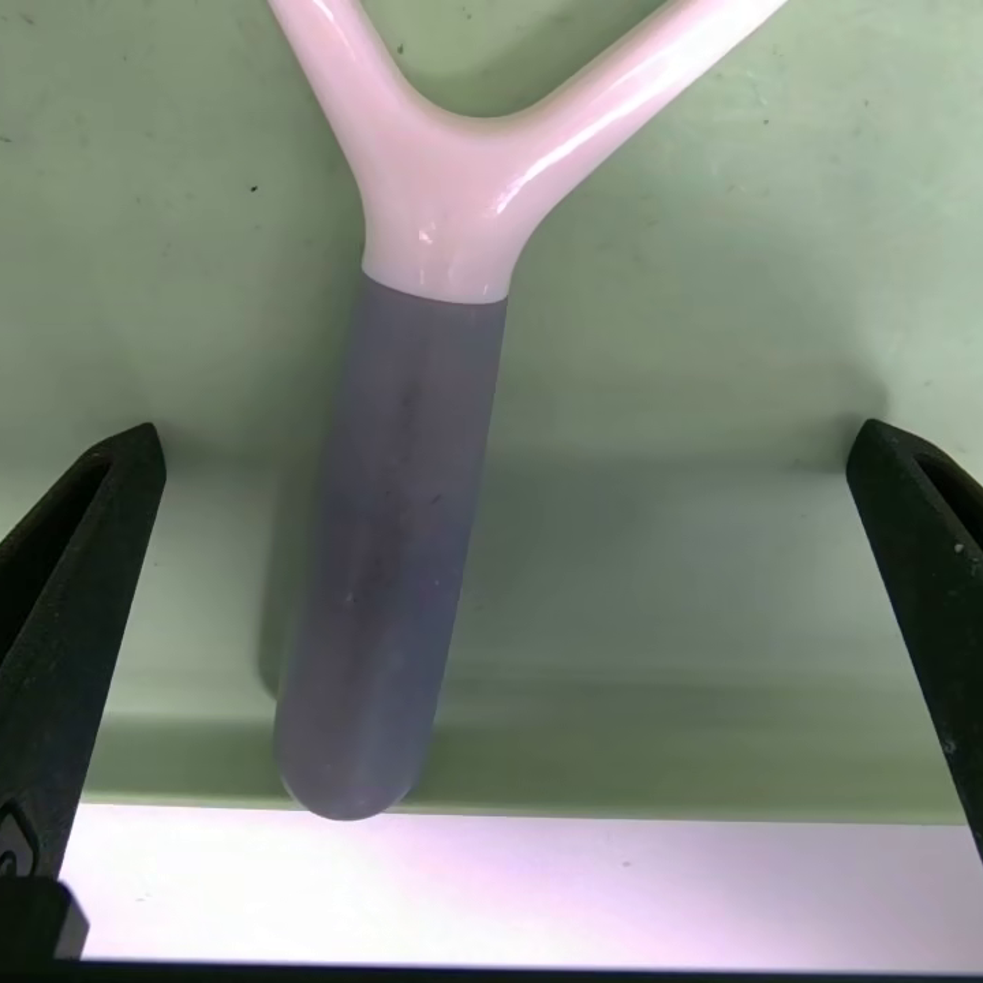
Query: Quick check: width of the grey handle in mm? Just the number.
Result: 20
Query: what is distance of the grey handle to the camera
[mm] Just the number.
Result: 106
